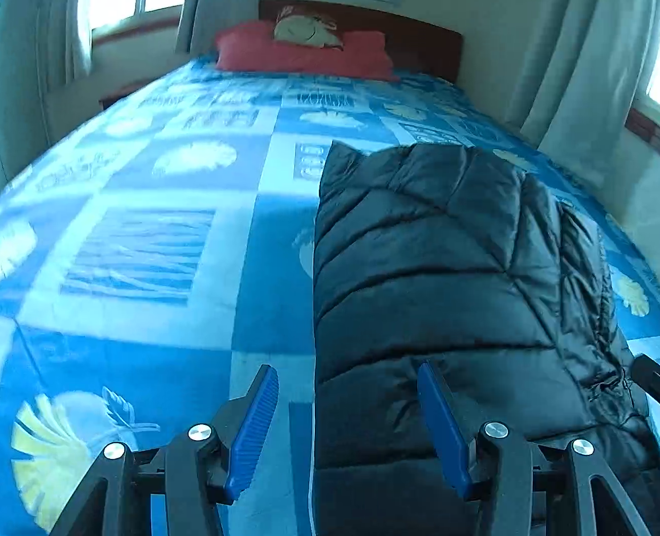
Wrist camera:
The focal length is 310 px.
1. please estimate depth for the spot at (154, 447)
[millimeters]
Approximately 157 millimeters.
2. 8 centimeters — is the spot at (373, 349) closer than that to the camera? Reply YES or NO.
NO
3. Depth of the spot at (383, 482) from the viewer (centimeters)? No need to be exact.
Maybe 11 centimeters.
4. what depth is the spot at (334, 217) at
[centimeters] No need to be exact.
Somewhere near 23 centimeters.
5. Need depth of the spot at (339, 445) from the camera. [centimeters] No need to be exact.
Roughly 13 centimeters.
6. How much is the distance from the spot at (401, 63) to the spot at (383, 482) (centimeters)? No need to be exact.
roughly 183 centimeters
